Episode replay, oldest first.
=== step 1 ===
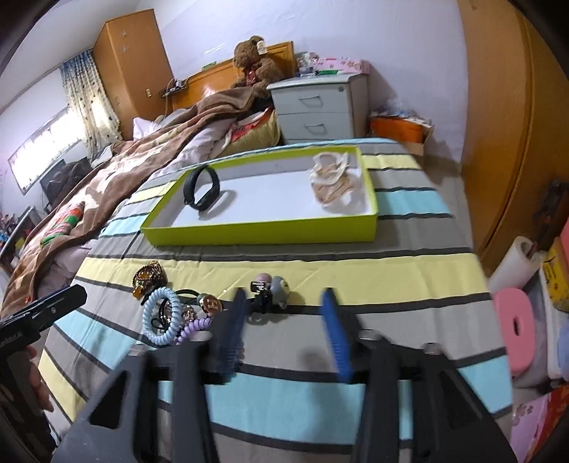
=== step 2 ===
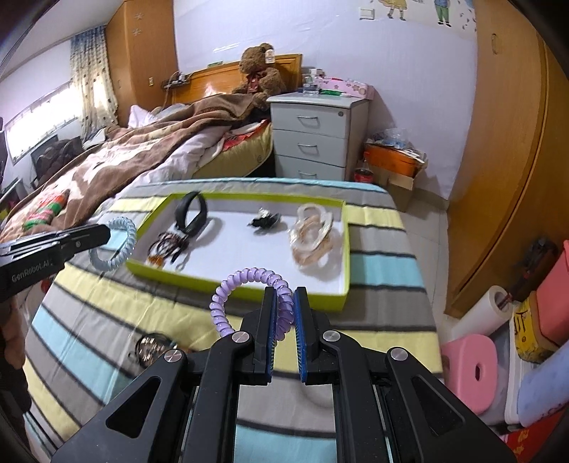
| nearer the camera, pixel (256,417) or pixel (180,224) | pixel (256,417) |
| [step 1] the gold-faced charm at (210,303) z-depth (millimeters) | 172 |
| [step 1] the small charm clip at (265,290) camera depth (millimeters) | 163 |
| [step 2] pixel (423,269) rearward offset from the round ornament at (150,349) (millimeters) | 661 |
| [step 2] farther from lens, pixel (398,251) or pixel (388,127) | pixel (388,127) |
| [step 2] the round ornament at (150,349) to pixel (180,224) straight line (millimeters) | 161 |
